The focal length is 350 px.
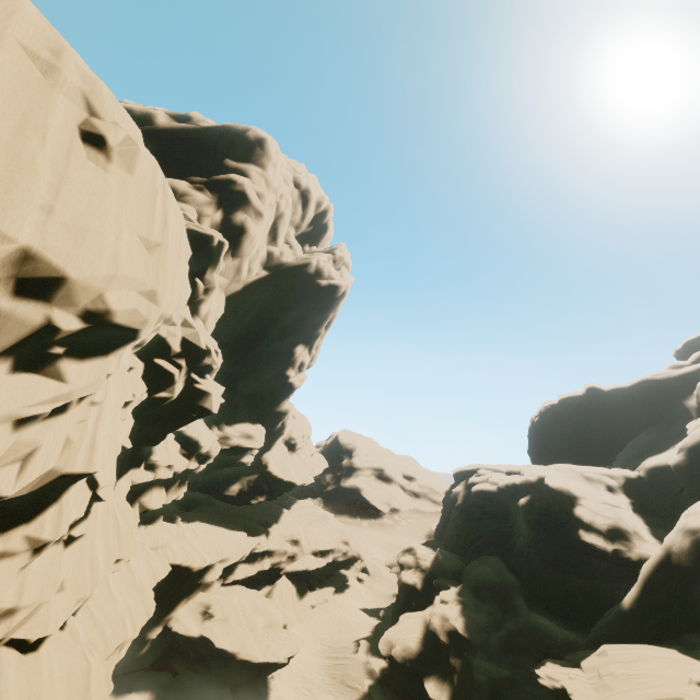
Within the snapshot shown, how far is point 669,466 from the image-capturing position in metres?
31.1

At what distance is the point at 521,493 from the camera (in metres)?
35.1

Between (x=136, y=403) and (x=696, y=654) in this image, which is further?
(x=696, y=654)

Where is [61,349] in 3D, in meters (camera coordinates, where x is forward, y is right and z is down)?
(7.43, -6.12, -0.01)

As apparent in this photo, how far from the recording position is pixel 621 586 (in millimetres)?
27422

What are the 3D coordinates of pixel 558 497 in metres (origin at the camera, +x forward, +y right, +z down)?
(28.47, 16.95, 11.97)

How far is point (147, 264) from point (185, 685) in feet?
99.2

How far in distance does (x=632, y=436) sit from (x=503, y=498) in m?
22.1

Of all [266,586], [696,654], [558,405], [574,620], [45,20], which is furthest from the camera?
[558,405]

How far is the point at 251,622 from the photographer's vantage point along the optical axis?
27422 mm

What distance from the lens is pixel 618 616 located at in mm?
22375

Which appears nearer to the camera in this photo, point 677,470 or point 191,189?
point 191,189

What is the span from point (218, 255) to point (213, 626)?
1061 inches

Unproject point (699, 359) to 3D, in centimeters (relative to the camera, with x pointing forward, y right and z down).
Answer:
(4300, 4293, 114)

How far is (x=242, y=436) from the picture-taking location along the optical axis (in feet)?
116

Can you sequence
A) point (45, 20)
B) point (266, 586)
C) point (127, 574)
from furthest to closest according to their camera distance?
point (266, 586) → point (127, 574) → point (45, 20)

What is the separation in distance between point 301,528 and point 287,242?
1359 inches

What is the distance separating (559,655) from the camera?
23.5 metres

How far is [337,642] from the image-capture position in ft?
113

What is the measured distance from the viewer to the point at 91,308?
7.56 metres

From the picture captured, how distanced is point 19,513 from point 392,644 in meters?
30.3

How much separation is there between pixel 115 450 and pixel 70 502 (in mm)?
1632
